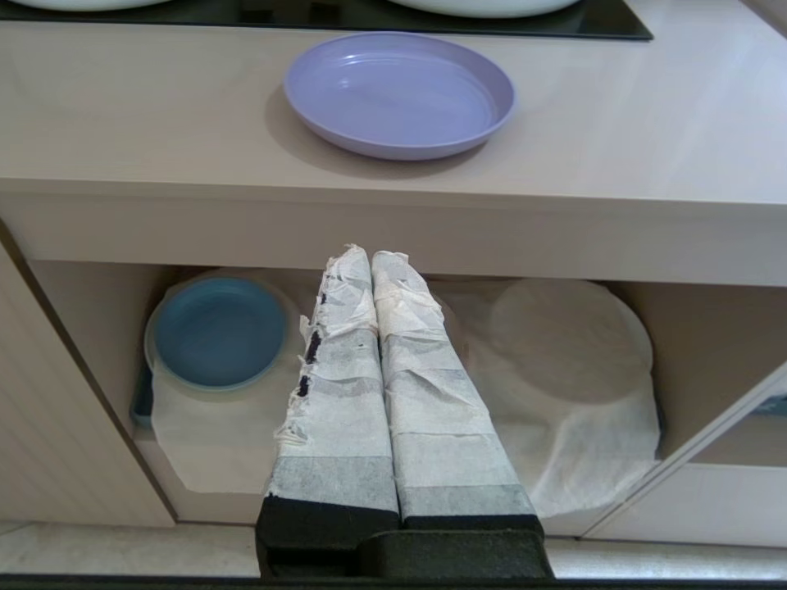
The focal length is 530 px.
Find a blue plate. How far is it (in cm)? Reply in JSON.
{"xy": [220, 329], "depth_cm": 83.2}
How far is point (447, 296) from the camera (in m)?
0.87
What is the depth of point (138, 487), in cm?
88.1
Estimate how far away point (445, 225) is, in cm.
43.2
